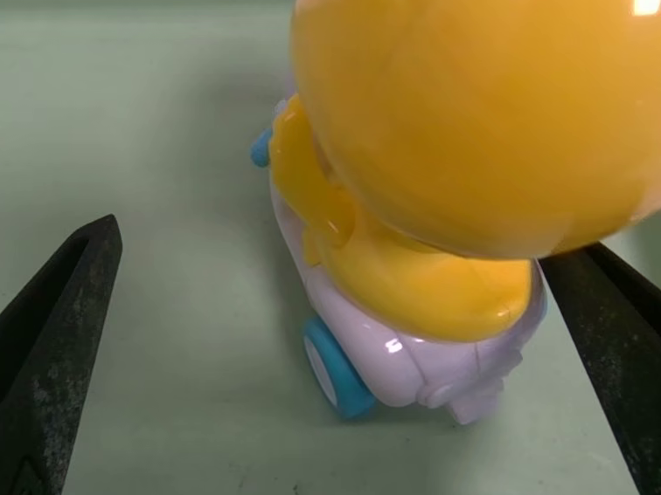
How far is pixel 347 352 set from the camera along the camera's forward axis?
0.389ft

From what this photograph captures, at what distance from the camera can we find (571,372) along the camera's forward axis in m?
0.155

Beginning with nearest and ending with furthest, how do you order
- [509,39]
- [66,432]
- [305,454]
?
[509,39], [66,432], [305,454]

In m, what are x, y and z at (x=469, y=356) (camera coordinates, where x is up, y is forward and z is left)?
(-0.022, 0.118, -0.028)

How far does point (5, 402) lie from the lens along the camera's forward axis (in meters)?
0.071

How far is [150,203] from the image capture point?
15.6 centimetres

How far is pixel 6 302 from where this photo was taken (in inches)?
5.53

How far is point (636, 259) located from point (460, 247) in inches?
4.78

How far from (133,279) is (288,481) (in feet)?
0.215

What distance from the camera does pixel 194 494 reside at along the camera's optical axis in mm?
131

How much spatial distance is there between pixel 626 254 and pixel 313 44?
0.452 ft

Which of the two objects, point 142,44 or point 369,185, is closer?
point 369,185

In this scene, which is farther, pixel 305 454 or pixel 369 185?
pixel 305 454

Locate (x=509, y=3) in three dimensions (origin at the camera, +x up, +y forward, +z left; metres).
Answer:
(0.021, 0.049, -0.015)

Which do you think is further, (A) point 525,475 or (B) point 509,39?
(A) point 525,475

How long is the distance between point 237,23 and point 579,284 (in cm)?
13.3

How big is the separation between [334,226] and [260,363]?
0.176 feet

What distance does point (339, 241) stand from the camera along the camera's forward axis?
108 millimetres

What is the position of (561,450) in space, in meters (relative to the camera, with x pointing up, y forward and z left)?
(-0.052, 0.147, -0.058)

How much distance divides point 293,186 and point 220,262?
0.053 metres

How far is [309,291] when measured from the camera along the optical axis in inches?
4.95

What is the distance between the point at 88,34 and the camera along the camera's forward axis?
0.173m

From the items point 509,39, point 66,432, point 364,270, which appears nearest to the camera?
point 509,39
